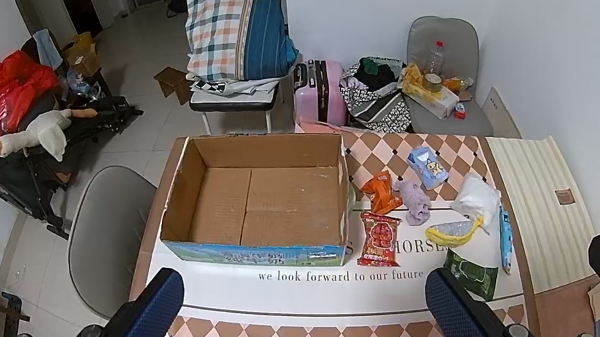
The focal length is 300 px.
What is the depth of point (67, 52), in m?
1.632
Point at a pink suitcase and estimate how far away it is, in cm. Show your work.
Pixel: (319, 101)
Endpoints: (294, 92), (340, 92)
Apparent size = 340 - 294 = 46 px
Real size ~ 19.8 cm
Depth = focal length * real size / apparent size = 300 * 19.8 / 46 = 129.1 cm
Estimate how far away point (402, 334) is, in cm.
46.6
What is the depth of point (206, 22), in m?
1.176
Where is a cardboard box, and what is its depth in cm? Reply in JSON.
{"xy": [170, 79], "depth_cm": 186.3}
